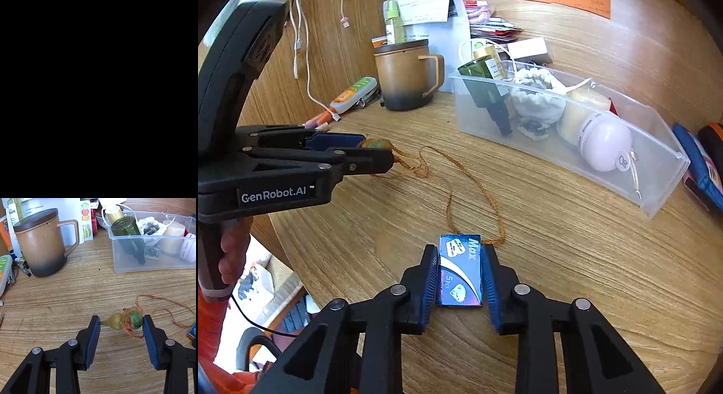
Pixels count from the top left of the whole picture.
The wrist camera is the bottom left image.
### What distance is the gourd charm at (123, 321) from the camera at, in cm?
11.1 cm.

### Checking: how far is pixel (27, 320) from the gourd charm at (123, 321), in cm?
15.6 cm.

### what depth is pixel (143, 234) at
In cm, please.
19.9 cm.

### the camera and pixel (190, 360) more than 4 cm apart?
Yes.

